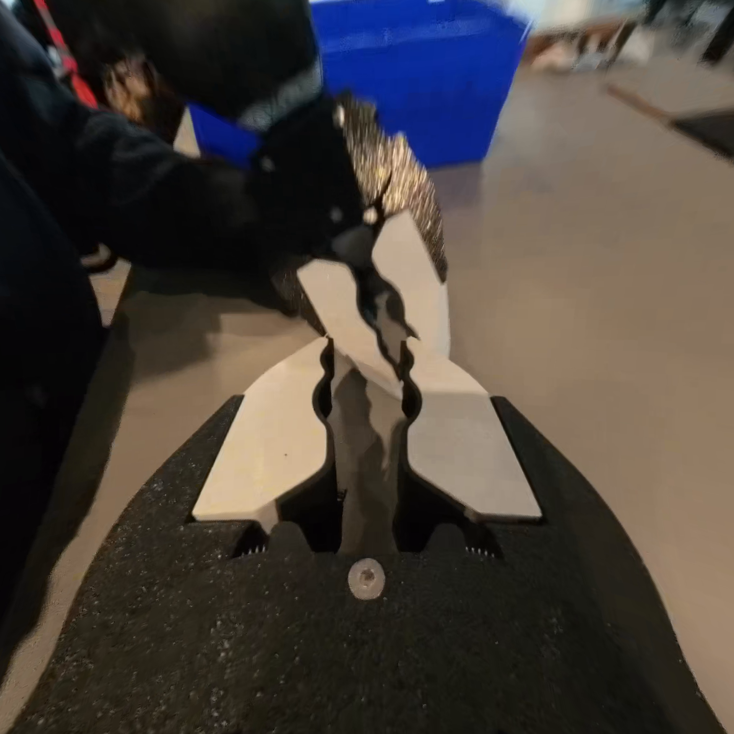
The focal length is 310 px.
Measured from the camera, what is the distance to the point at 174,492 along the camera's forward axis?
6.5 cm

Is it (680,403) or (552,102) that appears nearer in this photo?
(680,403)

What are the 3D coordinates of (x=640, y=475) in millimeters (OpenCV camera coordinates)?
(140, 56, 157)

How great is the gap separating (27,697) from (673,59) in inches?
36.07

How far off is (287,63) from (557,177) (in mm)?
326

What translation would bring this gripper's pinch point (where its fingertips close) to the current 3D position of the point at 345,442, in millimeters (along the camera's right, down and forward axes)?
(-12, 54, 33)

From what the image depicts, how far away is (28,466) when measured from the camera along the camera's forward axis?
6.29 inches

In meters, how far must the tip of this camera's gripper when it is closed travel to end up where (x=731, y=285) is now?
0.279

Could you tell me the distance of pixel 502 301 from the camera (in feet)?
0.745

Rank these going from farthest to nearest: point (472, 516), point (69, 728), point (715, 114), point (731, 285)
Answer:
point (715, 114), point (731, 285), point (472, 516), point (69, 728)

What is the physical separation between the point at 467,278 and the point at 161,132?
106.9 centimetres

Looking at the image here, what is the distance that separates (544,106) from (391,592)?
22.32 inches

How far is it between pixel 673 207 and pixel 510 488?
0.361 metres

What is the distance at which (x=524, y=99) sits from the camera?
0.421 m

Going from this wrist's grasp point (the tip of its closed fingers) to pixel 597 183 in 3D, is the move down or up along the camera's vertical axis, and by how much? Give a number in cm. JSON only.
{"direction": "up", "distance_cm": 17.0}

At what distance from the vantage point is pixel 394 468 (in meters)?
0.166

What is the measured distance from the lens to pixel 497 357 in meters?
0.201

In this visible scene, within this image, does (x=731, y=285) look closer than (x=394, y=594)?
No

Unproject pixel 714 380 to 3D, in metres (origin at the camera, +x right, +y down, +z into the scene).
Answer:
(0.206, 0.008, 0.183)

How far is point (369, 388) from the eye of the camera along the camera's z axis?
19.4 centimetres

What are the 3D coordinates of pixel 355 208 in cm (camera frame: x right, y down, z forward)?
(-0.6, -7.9, 15.3)

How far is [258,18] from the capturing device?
7.3 centimetres

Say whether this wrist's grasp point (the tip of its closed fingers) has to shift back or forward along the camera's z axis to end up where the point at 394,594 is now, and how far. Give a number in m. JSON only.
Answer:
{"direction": "back", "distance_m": 0.096}

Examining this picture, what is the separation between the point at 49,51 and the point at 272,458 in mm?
2081

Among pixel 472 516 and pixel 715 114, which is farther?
pixel 715 114

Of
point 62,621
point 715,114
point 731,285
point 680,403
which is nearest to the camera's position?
point 62,621

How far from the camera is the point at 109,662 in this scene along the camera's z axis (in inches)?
1.59
